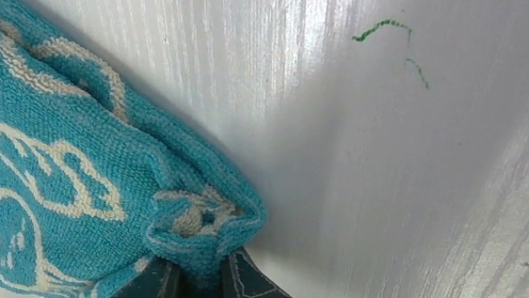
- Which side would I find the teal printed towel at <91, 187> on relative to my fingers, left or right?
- left
